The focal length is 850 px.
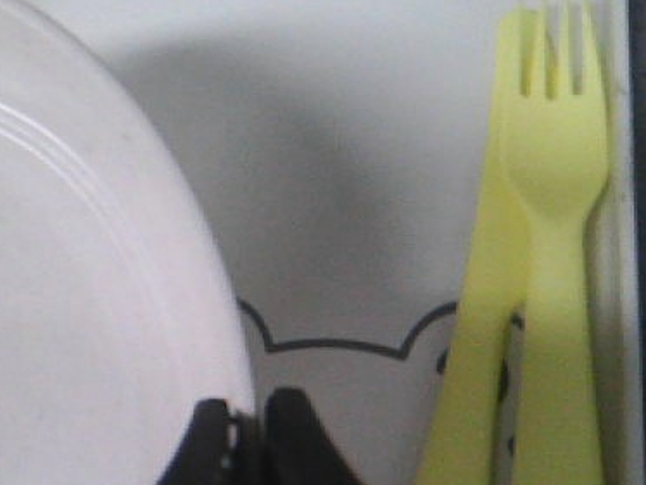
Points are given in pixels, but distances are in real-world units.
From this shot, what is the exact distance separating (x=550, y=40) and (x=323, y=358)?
0.098m

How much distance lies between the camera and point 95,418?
142 millimetres

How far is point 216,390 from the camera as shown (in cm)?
12.6

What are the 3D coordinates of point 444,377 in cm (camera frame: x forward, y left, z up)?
(20.3, -2.8, -3.1)

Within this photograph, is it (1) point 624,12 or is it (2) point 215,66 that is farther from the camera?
(2) point 215,66

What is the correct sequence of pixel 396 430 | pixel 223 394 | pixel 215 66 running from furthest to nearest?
pixel 215 66 > pixel 396 430 > pixel 223 394

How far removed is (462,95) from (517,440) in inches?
3.56

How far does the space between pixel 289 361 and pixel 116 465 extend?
84 mm

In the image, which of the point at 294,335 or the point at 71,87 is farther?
the point at 294,335

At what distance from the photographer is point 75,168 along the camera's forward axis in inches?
5.78

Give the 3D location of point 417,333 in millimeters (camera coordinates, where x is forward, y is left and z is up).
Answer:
(212, -23, -22)

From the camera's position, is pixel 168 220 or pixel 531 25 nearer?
pixel 168 220

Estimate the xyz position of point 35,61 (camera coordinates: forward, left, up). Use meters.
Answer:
(0.142, 0.049, 0.031)

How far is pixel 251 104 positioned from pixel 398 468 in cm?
11.1

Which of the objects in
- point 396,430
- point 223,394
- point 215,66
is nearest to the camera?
point 223,394

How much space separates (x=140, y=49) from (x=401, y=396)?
0.455ft

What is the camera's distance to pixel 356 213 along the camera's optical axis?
22.7 centimetres

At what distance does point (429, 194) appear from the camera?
223mm

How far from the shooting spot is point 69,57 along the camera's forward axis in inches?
5.34

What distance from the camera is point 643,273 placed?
20.4 cm

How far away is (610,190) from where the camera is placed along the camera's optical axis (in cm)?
20.1

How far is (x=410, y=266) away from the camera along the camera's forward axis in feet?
0.716

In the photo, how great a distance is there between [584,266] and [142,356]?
0.347 feet
